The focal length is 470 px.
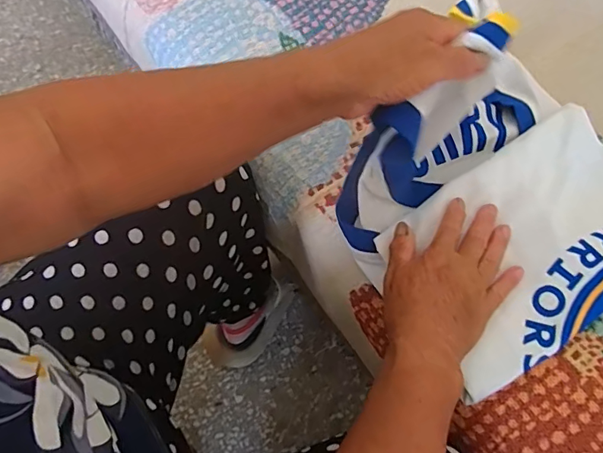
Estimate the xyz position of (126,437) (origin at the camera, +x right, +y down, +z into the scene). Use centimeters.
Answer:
(-14.6, 17.7, 41.2)

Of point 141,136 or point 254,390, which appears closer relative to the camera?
point 141,136

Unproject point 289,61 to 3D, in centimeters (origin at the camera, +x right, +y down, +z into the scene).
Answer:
(-0.7, -10.6, 30.3)

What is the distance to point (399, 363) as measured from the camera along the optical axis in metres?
0.329

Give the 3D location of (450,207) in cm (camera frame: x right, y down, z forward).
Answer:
(14.0, -1.8, 43.1)

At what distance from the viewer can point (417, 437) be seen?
301mm

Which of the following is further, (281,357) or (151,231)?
(281,357)

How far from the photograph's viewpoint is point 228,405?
0.814 m

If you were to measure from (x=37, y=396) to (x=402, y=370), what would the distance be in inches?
9.03

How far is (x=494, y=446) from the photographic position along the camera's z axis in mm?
403

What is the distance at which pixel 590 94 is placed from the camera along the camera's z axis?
54.4 centimetres

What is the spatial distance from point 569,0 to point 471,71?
0.412 metres

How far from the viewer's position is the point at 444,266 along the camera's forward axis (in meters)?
0.377

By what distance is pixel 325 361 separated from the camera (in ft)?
2.703

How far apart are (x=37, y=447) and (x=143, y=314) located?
193 millimetres

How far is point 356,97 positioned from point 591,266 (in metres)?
0.269

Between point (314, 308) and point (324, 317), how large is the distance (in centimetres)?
2.4

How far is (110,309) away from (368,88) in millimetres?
318

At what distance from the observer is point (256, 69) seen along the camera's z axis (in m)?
0.304

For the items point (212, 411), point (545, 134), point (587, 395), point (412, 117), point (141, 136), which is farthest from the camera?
point (212, 411)

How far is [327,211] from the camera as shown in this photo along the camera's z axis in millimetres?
498

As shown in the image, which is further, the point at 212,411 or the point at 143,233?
the point at 212,411

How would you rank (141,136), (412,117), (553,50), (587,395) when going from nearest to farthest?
(141,136) < (412,117) < (587,395) < (553,50)
